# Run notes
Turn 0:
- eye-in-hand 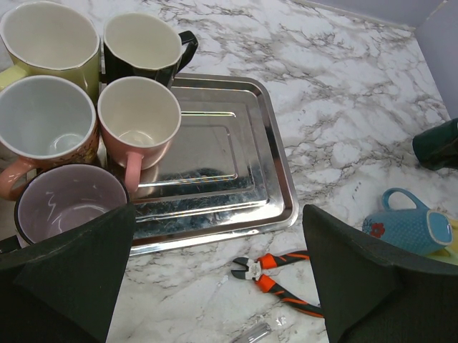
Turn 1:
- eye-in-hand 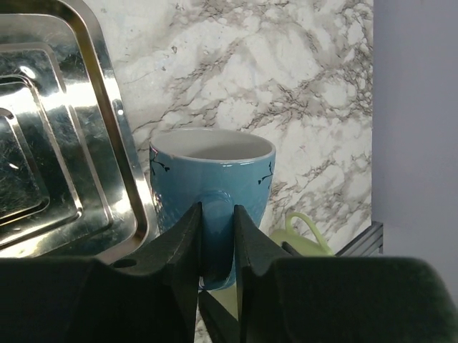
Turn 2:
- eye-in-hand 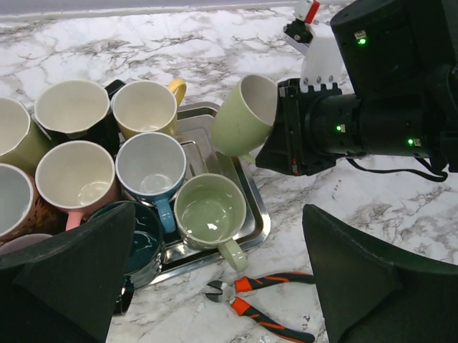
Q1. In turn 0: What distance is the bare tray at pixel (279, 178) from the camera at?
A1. The camera is 444 millimeters from the bare tray at pixel (279, 178).

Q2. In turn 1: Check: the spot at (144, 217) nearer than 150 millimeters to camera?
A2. No.

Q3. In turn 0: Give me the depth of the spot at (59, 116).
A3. Estimated at 296 millimeters.

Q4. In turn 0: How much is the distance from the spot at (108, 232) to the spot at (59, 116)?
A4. It comes to 238 millimeters.

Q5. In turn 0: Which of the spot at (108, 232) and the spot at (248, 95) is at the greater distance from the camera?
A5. the spot at (248, 95)

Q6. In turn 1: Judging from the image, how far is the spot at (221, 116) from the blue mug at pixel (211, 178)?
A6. Roughly 220 millimeters in a straight line.

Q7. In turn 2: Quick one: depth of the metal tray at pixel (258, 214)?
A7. About 432 millimeters.

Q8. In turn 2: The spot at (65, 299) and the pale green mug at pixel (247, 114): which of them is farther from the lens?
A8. The pale green mug at pixel (247, 114), by depth.

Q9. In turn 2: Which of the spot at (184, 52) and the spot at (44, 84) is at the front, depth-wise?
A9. The nearer one is the spot at (44, 84).

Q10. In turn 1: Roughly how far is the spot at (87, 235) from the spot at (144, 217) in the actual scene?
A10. ~57 millimeters

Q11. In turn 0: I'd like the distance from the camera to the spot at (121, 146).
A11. Its depth is about 275 millimeters.

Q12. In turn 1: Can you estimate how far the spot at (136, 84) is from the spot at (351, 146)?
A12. Looks like 448 millimeters.

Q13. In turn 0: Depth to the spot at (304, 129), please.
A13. 503 millimeters from the camera.

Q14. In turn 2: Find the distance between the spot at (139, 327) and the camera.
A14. Depth: 355 millimeters.

